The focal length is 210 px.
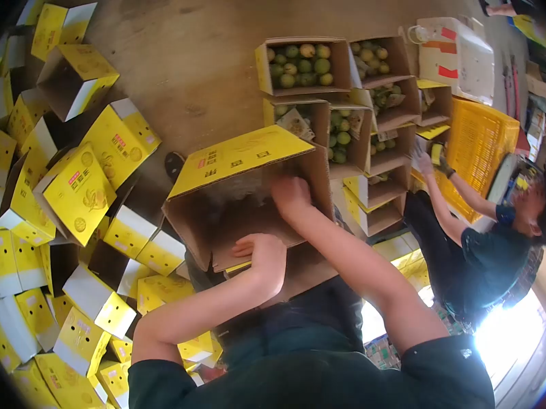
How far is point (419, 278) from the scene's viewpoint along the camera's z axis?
1386 mm

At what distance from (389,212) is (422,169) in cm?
41.0

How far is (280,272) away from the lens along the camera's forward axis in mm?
332

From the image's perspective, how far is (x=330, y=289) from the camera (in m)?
0.518

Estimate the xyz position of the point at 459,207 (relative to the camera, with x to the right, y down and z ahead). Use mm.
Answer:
(1038, 24, 818)

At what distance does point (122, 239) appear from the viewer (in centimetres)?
72.4

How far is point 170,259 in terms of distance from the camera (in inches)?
33.33

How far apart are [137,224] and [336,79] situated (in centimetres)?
94.9

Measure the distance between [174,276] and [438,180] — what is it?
61.96 inches

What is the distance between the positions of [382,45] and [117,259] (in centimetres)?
161.6

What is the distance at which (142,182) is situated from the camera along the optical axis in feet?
2.588

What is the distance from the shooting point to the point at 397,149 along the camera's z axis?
0.869 m

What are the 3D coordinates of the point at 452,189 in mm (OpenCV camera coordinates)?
(1026, -79, 870)

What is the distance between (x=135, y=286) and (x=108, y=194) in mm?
430

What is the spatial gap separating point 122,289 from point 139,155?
57.2 centimetres

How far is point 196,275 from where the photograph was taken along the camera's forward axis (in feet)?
1.739

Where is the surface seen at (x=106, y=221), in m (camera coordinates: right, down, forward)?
(-0.781, 0.083, 0.745)

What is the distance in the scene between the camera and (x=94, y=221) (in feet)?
1.959
